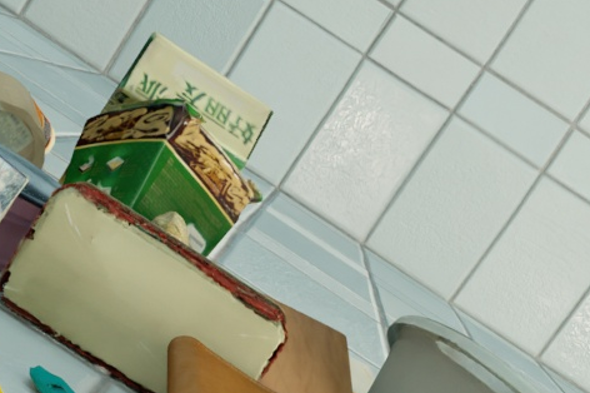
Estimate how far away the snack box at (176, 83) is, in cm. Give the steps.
Edge pixels: (126, 71), (253, 152)
Real size ≈ 12.7 cm
Apparent size = sqrt((253 - 126)^2 + (152 - 71)^2) = 151 px
Focal length ≈ 1150 px
Depth = focal length * real size / apparent size = 1150 * 12.7 / 151 = 96.7 cm
